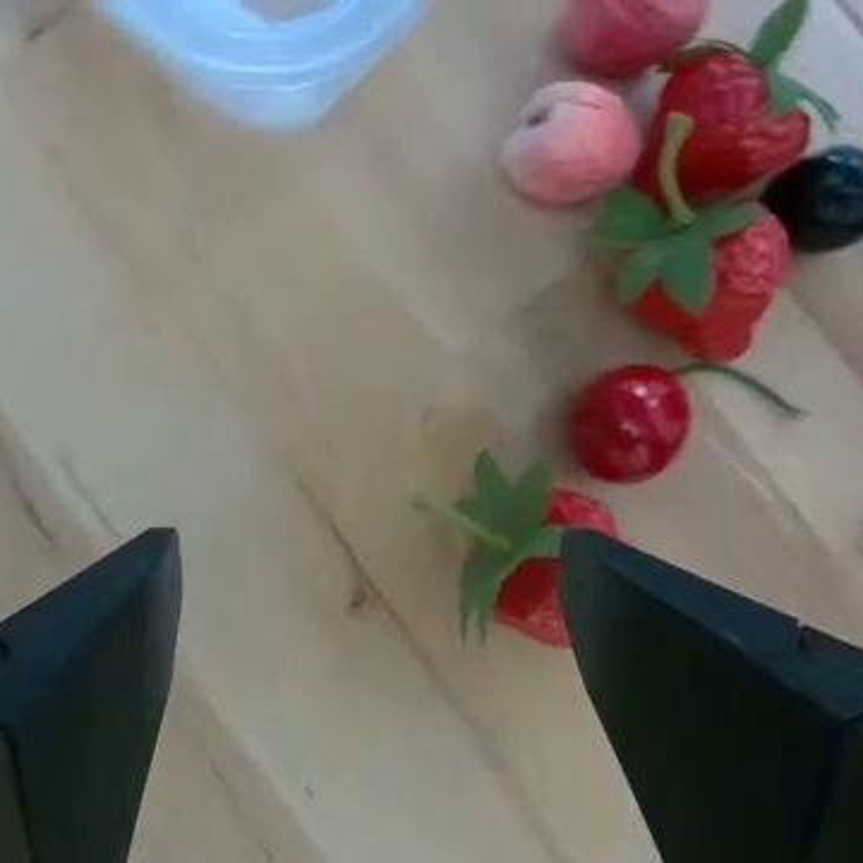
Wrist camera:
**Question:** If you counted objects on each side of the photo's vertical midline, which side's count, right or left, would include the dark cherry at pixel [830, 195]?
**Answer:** right

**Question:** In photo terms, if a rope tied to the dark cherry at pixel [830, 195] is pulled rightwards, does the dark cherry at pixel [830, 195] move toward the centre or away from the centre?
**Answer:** away from the centre

